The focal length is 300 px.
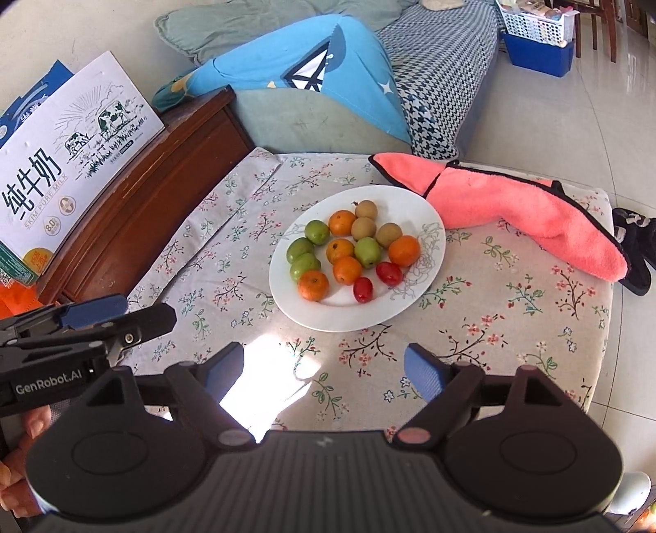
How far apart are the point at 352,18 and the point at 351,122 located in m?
0.171

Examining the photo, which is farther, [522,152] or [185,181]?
[522,152]

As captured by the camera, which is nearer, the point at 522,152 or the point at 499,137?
the point at 522,152

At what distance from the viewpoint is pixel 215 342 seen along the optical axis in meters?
0.352

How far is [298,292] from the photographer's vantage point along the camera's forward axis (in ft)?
1.101

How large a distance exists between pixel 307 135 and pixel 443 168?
0.265 m

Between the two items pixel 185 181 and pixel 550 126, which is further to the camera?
pixel 550 126

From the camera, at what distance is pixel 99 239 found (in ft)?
1.224

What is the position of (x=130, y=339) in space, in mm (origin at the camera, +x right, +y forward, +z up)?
(-104, 138, -34)

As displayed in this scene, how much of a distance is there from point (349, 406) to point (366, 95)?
395mm

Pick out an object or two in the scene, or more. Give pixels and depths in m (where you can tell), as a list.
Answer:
- pink cloth (524,209): 0.250 m
- white plate (430,213): 0.320 m
- milk carton box (65,159)

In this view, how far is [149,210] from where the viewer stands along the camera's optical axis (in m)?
0.437

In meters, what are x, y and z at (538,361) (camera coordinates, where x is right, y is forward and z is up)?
(0.183, 0.205, -0.072)

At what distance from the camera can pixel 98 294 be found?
39.2cm

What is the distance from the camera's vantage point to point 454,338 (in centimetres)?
25.0

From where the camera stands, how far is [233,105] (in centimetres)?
51.7

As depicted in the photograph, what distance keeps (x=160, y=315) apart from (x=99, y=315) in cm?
8.2

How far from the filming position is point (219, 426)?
5.9 cm
